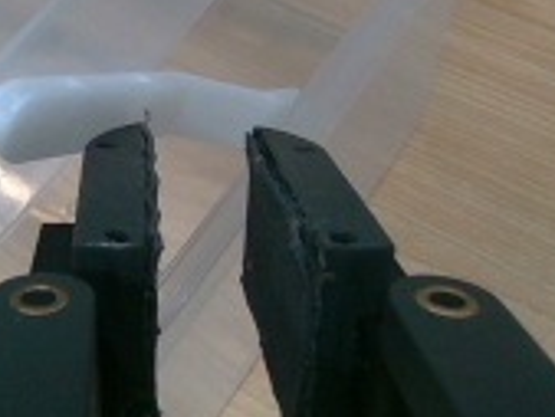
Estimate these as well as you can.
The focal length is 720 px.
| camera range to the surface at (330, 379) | 8.2 cm. |
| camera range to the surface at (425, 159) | 23.2 cm. |
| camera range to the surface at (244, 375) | 19.9 cm. |
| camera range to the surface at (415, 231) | 22.0 cm. |
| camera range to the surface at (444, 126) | 23.7 cm. |
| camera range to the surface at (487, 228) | 22.0 cm. |
